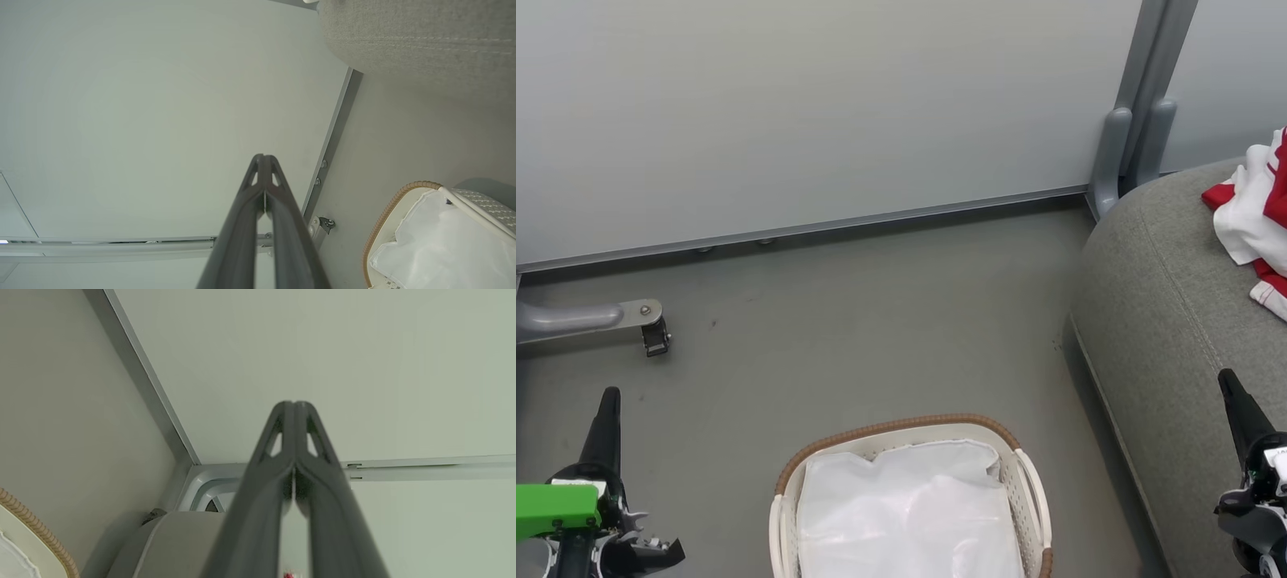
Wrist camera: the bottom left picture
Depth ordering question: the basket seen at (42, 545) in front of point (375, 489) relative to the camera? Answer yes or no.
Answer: Yes.
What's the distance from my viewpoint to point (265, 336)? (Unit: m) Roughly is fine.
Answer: Around 0.67 meters.
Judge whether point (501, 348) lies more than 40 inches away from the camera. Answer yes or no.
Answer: No.
